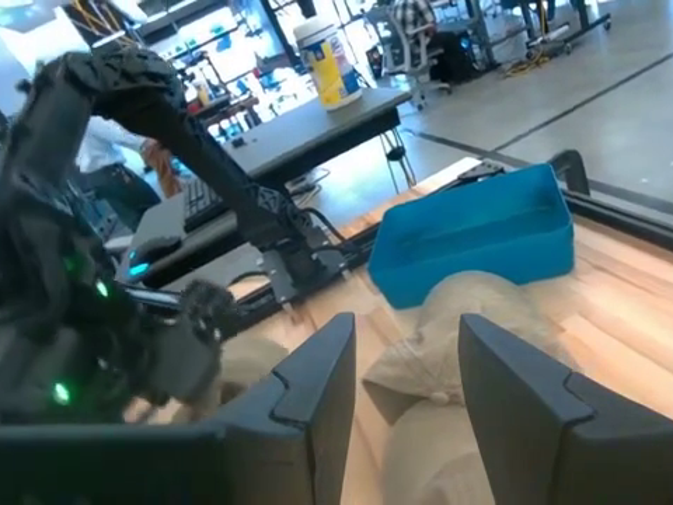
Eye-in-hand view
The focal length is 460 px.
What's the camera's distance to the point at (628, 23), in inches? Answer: Around 169.6 inches.
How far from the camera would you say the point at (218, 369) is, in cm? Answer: Around 39.9 centimeters.
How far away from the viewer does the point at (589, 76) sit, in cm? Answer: Around 353.5 centimeters.
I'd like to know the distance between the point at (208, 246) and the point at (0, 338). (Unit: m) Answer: Around 0.690 meters.
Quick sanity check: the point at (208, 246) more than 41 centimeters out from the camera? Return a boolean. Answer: True
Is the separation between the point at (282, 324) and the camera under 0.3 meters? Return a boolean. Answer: False
